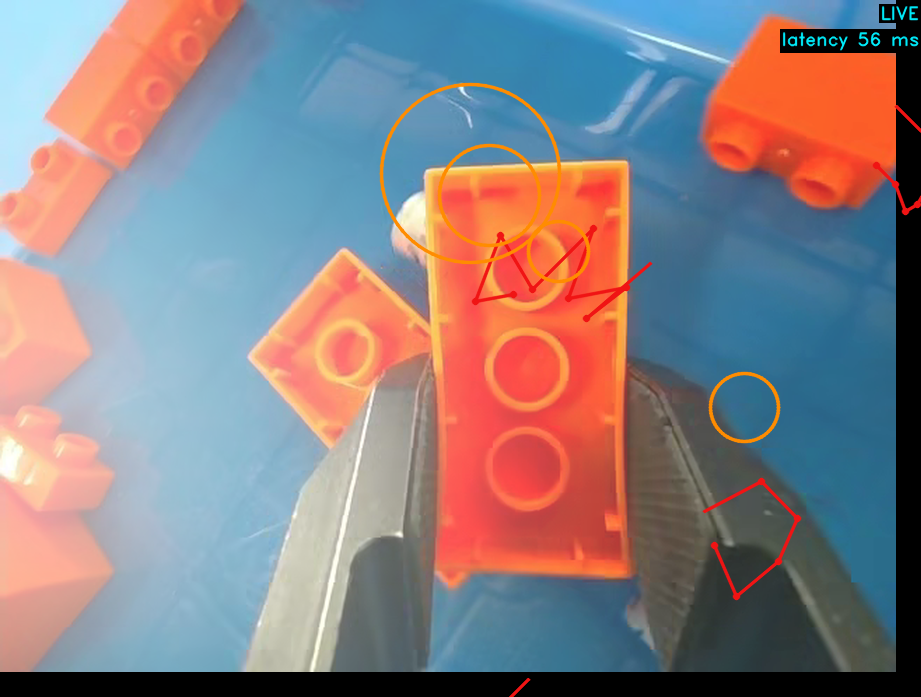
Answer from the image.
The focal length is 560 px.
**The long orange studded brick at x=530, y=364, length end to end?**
6.5 centimeters

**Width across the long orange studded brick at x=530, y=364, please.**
3.0 centimeters

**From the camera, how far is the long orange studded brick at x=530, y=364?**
9.1 centimeters

